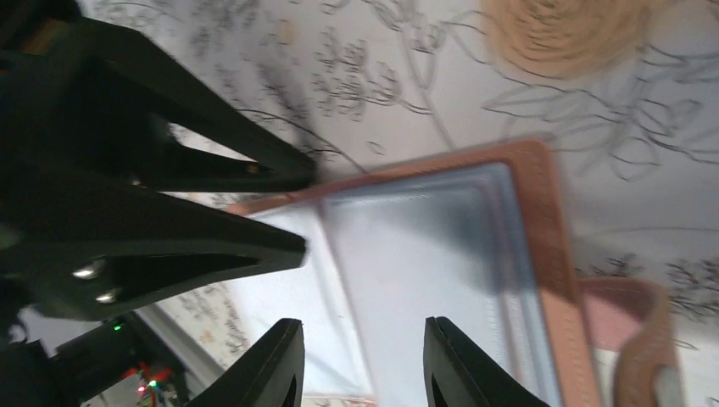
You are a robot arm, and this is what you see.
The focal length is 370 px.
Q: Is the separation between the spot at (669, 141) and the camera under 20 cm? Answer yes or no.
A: Yes
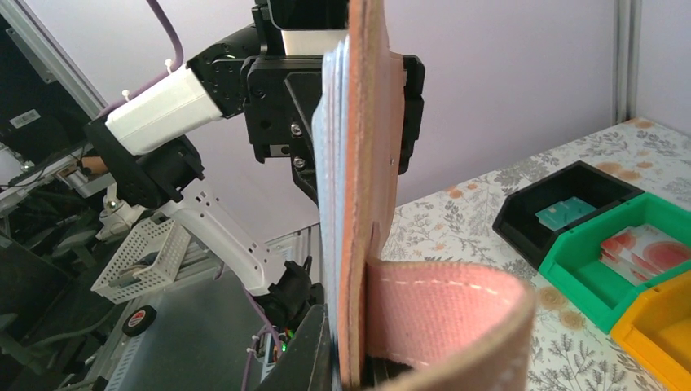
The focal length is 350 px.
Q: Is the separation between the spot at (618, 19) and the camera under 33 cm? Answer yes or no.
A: No
